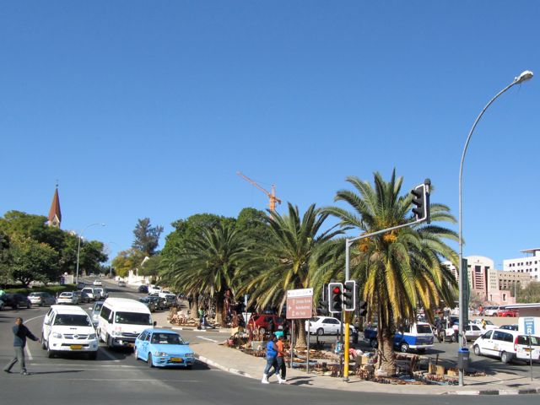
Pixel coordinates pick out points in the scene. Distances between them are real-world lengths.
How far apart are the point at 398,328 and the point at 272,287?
883cm

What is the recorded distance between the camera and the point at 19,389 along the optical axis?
14.7 meters

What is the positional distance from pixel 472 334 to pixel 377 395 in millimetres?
29051

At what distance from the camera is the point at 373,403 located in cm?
1566

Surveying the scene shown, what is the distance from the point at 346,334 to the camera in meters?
20.7

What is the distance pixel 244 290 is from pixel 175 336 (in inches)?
479

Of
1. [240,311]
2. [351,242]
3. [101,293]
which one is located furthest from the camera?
[101,293]

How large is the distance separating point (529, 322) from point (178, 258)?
39.0m

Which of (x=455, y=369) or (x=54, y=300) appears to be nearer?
(x=455, y=369)

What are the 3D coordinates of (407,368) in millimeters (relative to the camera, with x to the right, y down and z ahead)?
(6133, 7416, 25219)

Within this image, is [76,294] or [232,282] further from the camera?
[76,294]

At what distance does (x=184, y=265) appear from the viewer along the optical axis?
1946 inches

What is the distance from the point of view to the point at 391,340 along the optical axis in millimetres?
24312

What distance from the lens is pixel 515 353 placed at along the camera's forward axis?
31141 millimetres

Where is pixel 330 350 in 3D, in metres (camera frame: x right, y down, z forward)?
(3.52, 8.64, 32.91)

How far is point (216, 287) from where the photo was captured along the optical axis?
44969 mm

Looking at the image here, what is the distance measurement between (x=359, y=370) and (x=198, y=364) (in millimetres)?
6932

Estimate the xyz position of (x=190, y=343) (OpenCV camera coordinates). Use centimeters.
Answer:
(-457, 810, 3231)

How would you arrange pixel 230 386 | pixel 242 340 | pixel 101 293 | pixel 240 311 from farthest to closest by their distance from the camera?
pixel 101 293 > pixel 240 311 > pixel 242 340 > pixel 230 386

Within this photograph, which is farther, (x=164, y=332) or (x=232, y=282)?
(x=232, y=282)

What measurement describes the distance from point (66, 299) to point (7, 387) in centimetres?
4983

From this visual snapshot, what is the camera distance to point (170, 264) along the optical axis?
69875 millimetres

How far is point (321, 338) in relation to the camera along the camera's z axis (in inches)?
1656
